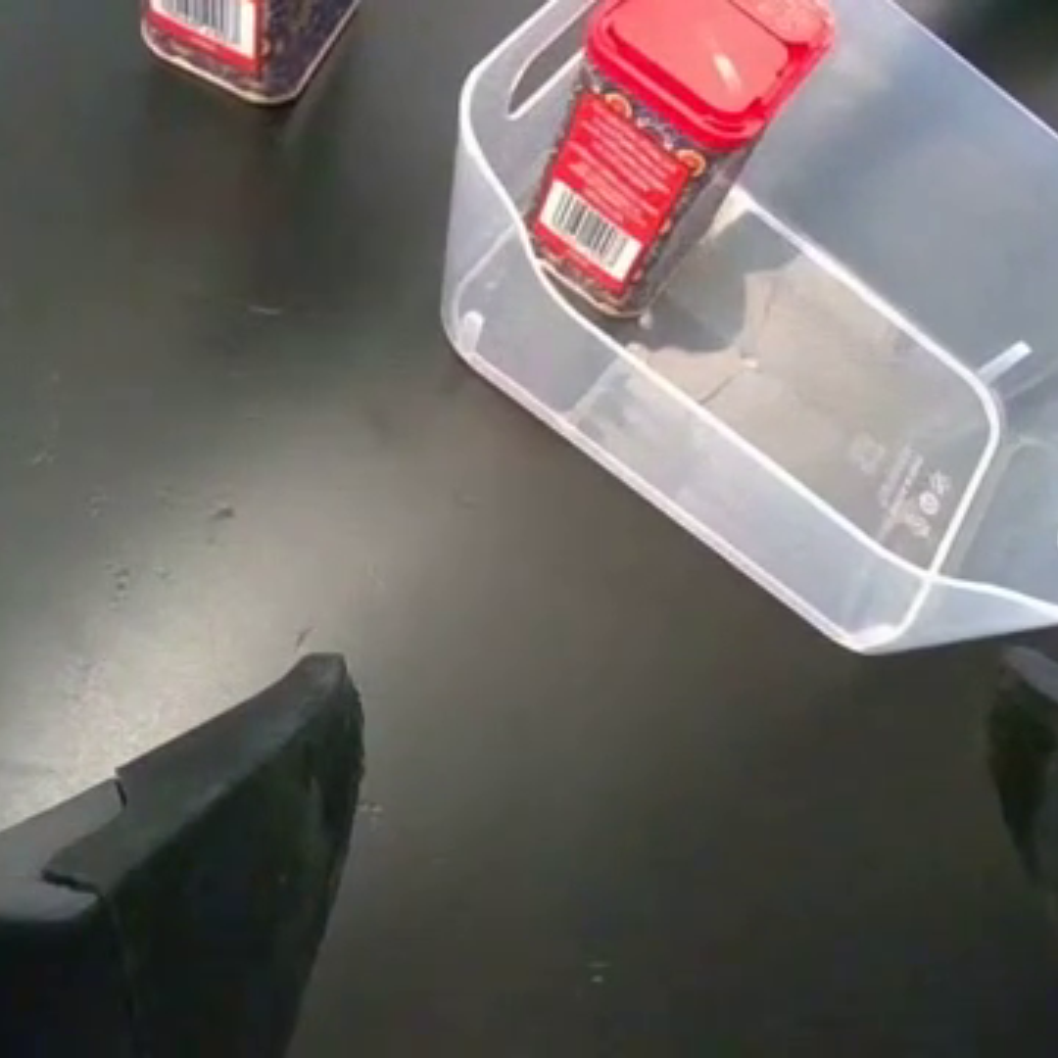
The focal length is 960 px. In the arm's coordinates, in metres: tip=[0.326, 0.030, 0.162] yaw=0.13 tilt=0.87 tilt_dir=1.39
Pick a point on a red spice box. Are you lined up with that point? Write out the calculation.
Red spice box: at (697, 63)
Where the gripper would land if it went straight down: (425, 872)
Offset right in the picture ≈ 0.030 m
Offset up in the picture ≈ 0.171 m
Picture right, in the arm's axes = (cos(yaw), sin(yaw)) = (cos(0.13), sin(0.13)) = (0.992, 0.130)
Picture up, in the arm's axes = (-sin(yaw), cos(yaw)) = (-0.130, 0.992)
Move = offset right × picture right + offset up × picture up = 0.030 × (0.992, 0.130) + 0.171 × (-0.130, 0.992) = (0.008, 0.174) m
Goal = tip + move = (0.326, 0.030) + (0.008, 0.174) = (0.334, 0.204) m
Distance to move = √(0.008² + 0.174²) = 0.174 m
Lined up (within 0.02 m)? 0.174 ≥ 0.02, so no
